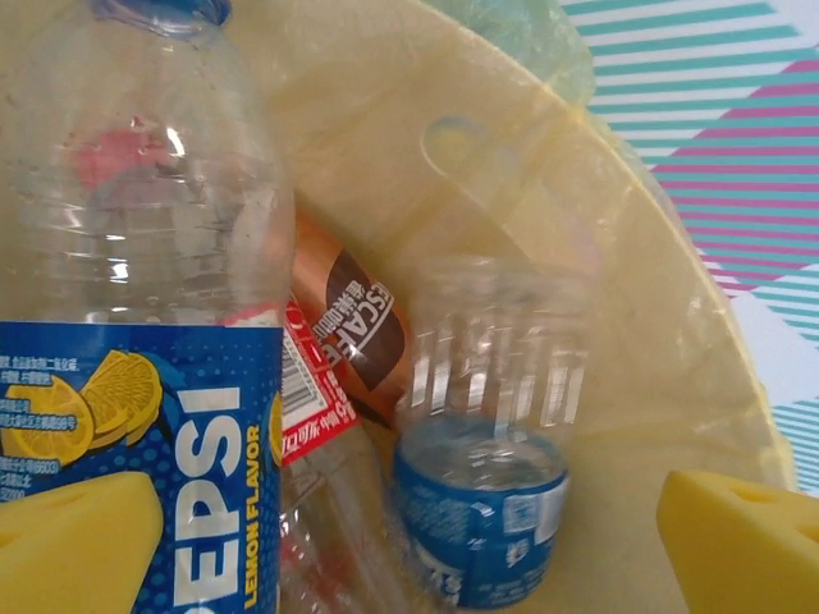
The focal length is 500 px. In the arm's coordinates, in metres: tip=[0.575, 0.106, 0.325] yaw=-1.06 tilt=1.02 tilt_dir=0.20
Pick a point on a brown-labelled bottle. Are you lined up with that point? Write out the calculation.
Brown-labelled bottle: pixel (352, 321)
Where the gripper would land, going straight down: (306, 526)
Offset right in the picture ≈ 0.016 m
Offset up in the picture ≈ 0.074 m
Picture right, in the arm's axes = (cos(yaw), sin(yaw)) = (cos(-1.06), sin(-1.06)) = (0.489, -0.872)
Picture up, in the arm's axes = (-sin(yaw), cos(yaw)) = (0.872, 0.489)
Move = offset right * picture right + offset up * picture up = 0.016 * (0.489, -0.872) + 0.074 * (0.872, 0.489) = (0.072, 0.022) m
Target = tip + move = (0.575, 0.106) + (0.072, 0.022) = (0.647, 0.128) m
Length of the move = sqrt(0.072^2 + 0.022^2) = 0.075 m
Lined up (within 0.02 m)? 0.075 >= 0.02, so no
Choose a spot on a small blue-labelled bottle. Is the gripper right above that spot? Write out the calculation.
Small blue-labelled bottle: pixel (480, 512)
Where the gripper would land, going straight down: (306, 526)
Offset right in the picture ≈ 0.053 m
Offset up in the picture ≈ 0.005 m
Picture right, in the arm's axes = (cos(yaw), sin(yaw)) = (cos(-1.06), sin(-1.06)) = (0.489, -0.872)
Picture up, in the arm's axes = (-sin(yaw), cos(yaw)) = (0.872, 0.489)
Move = offset right * picture right + offset up * picture up = 0.053 * (0.489, -0.872) + 0.005 * (0.872, 0.489) = (0.030, -0.044) m
Target = tip + move = (0.575, 0.106) + (0.030, -0.044) = (0.605, 0.062) m
Length of the move = sqrt(0.030^2 + (-0.044)^2) = 0.053 m
Lined up (within 0.02 m)? 0.053 >= 0.02, so no
